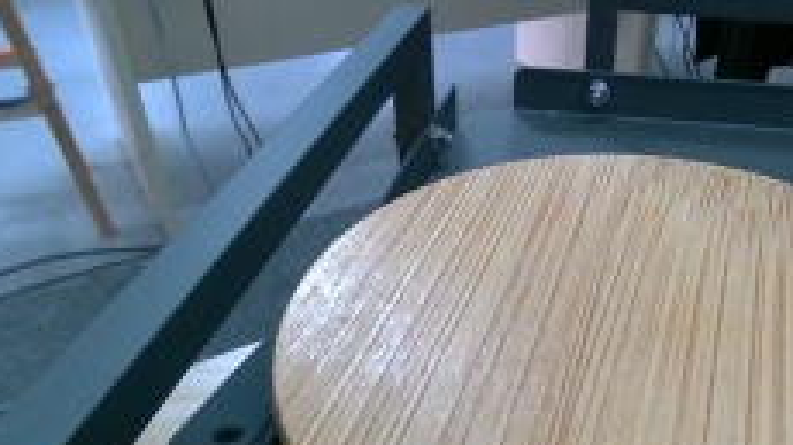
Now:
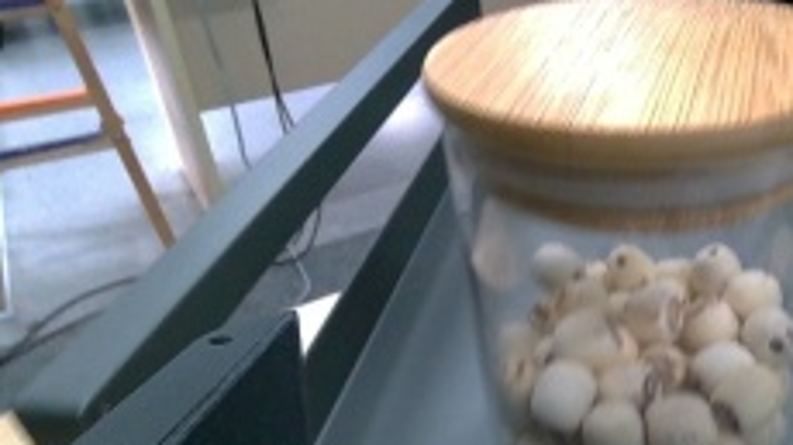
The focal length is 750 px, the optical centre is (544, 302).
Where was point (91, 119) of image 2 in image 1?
[18, 82]
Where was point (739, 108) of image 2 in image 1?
out of view
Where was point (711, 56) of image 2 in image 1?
[772, 358]
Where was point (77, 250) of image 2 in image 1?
out of view
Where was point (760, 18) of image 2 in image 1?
out of view
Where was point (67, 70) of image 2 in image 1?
out of view
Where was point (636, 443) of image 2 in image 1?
out of view
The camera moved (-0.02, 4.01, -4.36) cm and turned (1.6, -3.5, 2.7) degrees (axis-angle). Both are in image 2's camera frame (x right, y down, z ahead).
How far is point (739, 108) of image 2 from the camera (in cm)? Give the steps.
Same point in image 1: out of view, so can't triangulate
Depth by eye ≈ 8.9 cm
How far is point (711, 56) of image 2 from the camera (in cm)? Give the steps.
Same point in image 1: (772, 358)
Lens distortion: small
Without the rotation = (772, 358) rotated by (-1.6, 3.5, -2.7) degrees = (827, 368)
Shift in y = 368 − 56 = 312 px
Pixels from centre = 368 − 302 = 66 px
Depth = (focal length × move down − pixels from centre × move ahead) / shift = (750 × 4.01 − 66 × (-4.36)) / 312 = (3007.5 − (-287.76)) / 312 = 3295.26 / 312 = 10.6 cm
